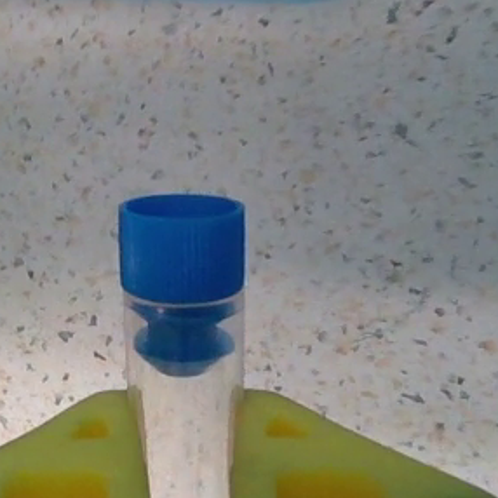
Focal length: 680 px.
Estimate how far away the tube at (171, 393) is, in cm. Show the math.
Physical size: about 1.3 cm
Endpoints: (131, 393), (241, 393)
Size in pixels = 241 - 131 = 110 px
Depth = focal length * physical size / size in pixels = 680 * 1.3 / 110 = 8.0 cm
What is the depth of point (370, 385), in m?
0.174
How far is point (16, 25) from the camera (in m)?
0.214
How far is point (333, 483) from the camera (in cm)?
7.0
